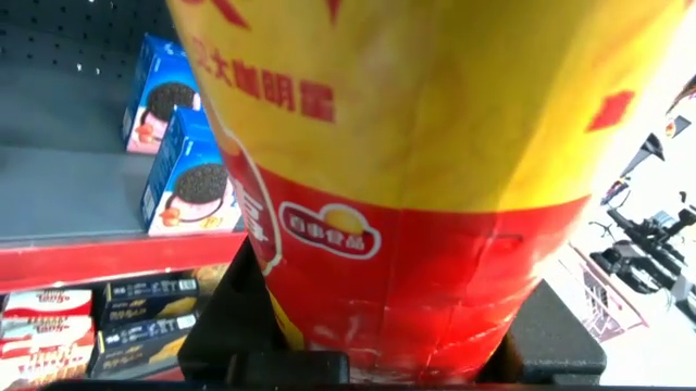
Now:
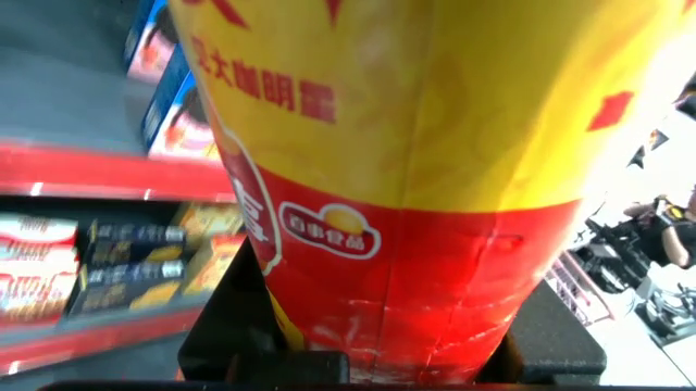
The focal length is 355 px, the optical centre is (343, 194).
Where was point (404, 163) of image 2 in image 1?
moved
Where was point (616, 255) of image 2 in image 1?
[644, 255]
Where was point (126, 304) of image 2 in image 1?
[145, 359]
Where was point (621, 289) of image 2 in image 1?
[655, 289]
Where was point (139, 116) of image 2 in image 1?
[138, 194]
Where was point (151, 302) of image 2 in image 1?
[169, 354]
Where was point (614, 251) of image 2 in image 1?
[643, 250]
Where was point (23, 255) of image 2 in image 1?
[42, 326]
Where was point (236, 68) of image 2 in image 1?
on the gripper
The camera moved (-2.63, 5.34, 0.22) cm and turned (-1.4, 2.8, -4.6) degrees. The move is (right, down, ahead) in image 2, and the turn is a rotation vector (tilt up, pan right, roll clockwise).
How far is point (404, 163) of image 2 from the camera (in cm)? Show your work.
Same point in image 1: it moved, so can't triangulate
Depth by eye ≈ 4.3 cm
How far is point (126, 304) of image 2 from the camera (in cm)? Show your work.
Same point in image 1: (145, 359)
Lens distortion: small
With the camera's turn undone = (145, 359) rotated by (1.4, -2.8, 4.6) degrees = (111, 336)
Parallax in y = 336 - 304 = 32 px
Pixels from centre = 336 - 194 = 142 px
Depth = (focal length · move down - pixels from centre · move ahead) / parallax = (355 · 5.34 - 142 · 0.22) / 32 = (1895.7 - 31.24) / 32 = 1864.46 / 32 = 58.3 cm
